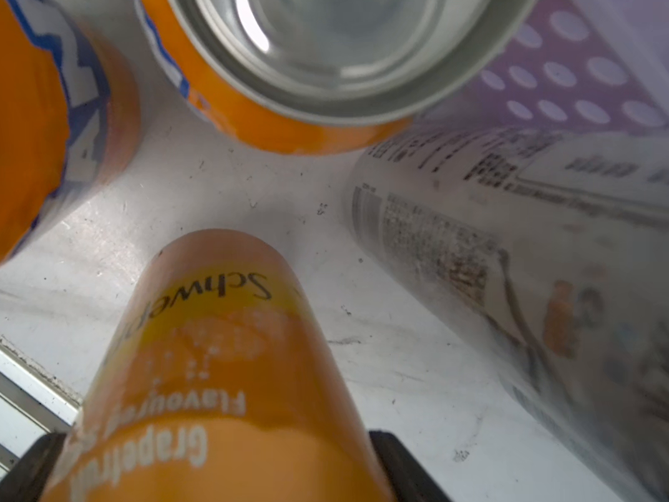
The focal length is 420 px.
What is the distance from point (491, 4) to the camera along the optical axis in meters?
0.066

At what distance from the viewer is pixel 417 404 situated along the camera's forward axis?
0.732 feet

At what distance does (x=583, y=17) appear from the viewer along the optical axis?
104mm

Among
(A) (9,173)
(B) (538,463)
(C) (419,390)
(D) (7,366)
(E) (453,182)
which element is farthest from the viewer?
(B) (538,463)

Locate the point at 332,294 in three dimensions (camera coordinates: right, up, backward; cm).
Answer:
(-0.3, -1.8, -19.7)

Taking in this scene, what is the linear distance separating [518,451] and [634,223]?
19.9cm

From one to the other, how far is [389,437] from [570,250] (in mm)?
44

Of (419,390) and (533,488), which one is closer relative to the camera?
(419,390)

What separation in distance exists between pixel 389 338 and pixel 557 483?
116mm

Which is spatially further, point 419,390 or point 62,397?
point 419,390

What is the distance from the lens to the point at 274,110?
2.50 inches

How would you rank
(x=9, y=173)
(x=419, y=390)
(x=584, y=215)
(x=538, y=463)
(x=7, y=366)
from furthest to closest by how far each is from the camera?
(x=538, y=463) → (x=419, y=390) → (x=7, y=366) → (x=584, y=215) → (x=9, y=173)

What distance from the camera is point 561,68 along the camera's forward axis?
0.414 feet

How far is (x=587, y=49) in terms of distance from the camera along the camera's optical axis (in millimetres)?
112

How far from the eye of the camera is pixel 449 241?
4.26 inches

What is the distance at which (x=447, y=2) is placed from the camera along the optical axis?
0.065 meters

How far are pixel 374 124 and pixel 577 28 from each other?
0.223ft

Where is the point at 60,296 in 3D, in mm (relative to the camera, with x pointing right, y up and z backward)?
(-120, -20, -163)

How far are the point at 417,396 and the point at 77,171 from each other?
7.33 inches

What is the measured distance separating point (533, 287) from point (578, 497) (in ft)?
0.730

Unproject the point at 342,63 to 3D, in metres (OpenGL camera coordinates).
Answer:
(0.001, 0.026, -0.064)

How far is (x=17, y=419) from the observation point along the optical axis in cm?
17.2

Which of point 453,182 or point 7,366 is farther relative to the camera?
point 7,366
